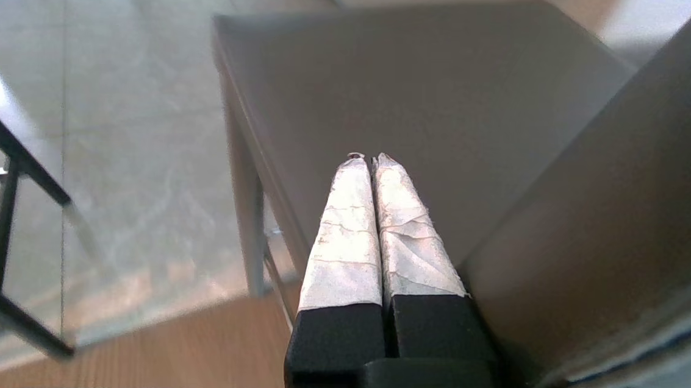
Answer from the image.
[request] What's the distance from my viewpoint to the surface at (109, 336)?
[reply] 72.0 cm
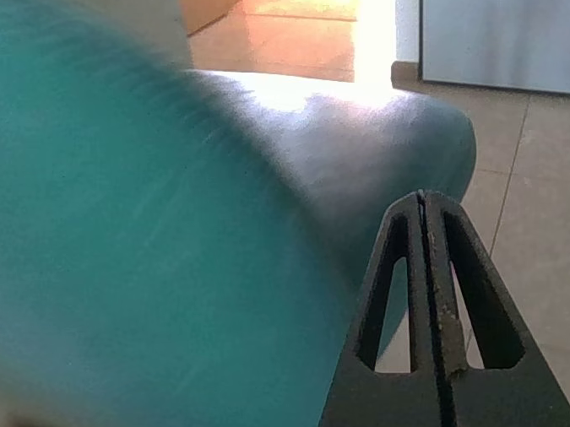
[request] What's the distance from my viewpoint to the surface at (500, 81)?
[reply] 181.5 cm
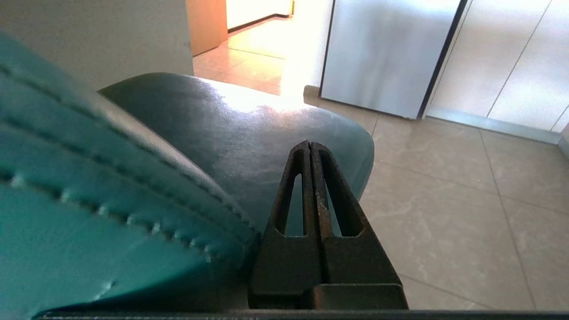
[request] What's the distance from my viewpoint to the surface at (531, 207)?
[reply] 121.2 cm
